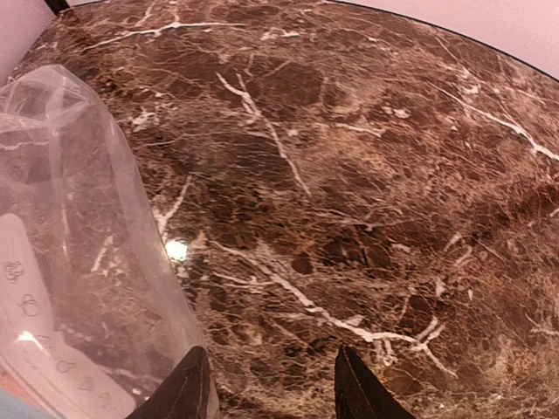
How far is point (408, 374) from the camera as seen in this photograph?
19.1 centimetres

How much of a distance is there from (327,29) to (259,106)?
140mm

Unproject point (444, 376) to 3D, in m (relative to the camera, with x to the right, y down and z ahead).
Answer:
(0.138, 0.133, 0.186)

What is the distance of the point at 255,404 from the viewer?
195 mm

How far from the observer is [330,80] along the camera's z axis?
0.915 feet

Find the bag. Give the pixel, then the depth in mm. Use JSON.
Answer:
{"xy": [74, 253], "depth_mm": 235}

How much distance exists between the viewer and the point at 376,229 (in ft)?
0.753

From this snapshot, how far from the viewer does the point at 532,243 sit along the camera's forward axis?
20.8cm

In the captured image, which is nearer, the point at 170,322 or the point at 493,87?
the point at 170,322

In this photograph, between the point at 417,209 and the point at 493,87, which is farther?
the point at 493,87

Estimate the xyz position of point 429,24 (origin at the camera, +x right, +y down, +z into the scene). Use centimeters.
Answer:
(20.8, -24.4, 30.4)

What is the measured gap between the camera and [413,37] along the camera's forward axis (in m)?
0.294

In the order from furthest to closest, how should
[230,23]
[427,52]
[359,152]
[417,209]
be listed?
[230,23]
[427,52]
[359,152]
[417,209]

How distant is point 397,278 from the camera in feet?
0.707

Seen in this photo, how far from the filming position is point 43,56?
0.371 meters

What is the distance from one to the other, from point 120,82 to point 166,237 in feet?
0.704

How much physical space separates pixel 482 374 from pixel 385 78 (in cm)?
29.7

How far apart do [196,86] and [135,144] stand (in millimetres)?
88
